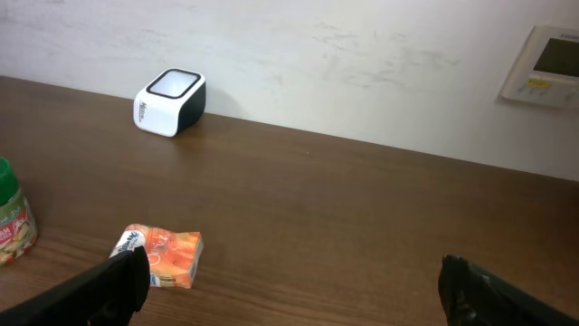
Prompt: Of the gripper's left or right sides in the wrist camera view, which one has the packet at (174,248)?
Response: Left

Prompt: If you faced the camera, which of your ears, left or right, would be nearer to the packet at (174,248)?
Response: Right

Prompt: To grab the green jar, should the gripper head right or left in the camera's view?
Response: Left

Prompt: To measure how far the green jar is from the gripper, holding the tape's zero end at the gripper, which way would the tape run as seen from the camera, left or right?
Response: Left

